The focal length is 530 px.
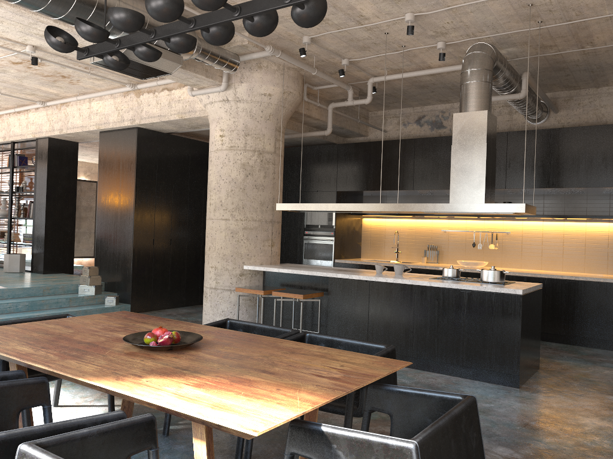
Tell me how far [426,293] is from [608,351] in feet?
10.5

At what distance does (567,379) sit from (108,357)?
472 cm

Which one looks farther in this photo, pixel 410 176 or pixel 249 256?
pixel 410 176

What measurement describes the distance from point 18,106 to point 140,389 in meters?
9.95

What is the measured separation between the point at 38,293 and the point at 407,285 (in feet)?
18.4

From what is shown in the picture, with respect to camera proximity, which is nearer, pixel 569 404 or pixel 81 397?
pixel 81 397

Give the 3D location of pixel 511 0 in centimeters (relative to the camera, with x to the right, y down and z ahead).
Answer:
(203, -227, 526)

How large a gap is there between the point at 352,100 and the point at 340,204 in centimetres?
218

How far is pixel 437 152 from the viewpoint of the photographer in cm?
844

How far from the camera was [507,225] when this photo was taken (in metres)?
8.79

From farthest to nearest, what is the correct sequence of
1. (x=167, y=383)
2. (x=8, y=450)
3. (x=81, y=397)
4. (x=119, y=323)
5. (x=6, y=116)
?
(x=6, y=116) → (x=81, y=397) → (x=119, y=323) → (x=167, y=383) → (x=8, y=450)

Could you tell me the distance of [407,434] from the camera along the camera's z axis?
2476 millimetres

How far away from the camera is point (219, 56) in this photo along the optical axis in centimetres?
602

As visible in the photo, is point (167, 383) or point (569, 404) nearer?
point (167, 383)

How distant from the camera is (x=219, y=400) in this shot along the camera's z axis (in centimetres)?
208

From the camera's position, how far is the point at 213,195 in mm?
7338

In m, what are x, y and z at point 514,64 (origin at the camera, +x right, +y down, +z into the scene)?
(2.81, -2.23, 7.16)

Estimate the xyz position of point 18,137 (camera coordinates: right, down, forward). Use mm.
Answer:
(-5616, -1802, 10343)

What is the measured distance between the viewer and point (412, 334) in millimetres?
5685

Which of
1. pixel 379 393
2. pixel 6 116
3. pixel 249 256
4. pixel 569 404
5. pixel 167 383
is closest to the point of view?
pixel 167 383

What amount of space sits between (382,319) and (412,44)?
339cm

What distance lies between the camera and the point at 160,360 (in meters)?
2.66

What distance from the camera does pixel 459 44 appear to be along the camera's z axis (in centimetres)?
650
